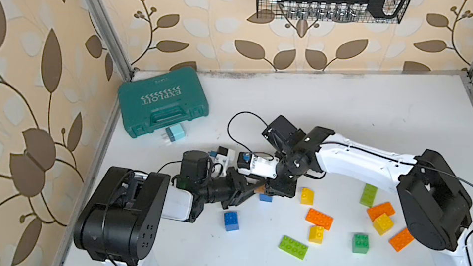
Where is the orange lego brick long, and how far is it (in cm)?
(314, 216), 90.7 cm
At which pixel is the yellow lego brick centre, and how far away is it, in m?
(315, 236), 0.862 m
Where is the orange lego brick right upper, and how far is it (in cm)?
(377, 211), 91.2 cm
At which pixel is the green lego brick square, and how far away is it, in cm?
(361, 241), 84.0 cm
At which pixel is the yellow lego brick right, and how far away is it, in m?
(385, 224), 0.864 m
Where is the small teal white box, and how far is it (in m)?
(176, 132), 1.054 m
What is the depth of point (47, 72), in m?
0.842
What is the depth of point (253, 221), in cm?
91.4
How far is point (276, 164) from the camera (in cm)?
83.4
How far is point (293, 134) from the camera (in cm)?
75.4
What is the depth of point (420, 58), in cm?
122.0
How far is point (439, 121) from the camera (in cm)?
110.9
